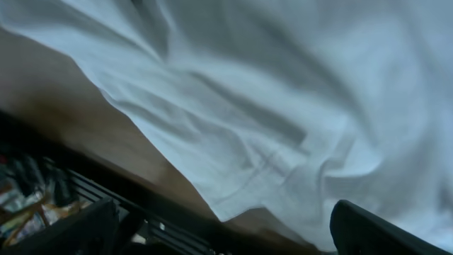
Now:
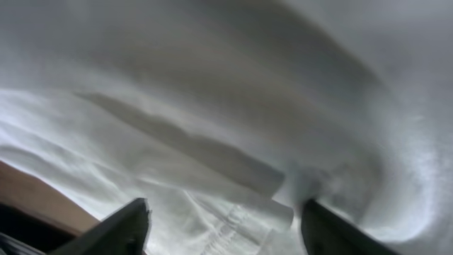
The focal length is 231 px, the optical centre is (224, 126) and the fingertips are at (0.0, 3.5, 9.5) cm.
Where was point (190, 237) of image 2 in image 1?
[241, 171]
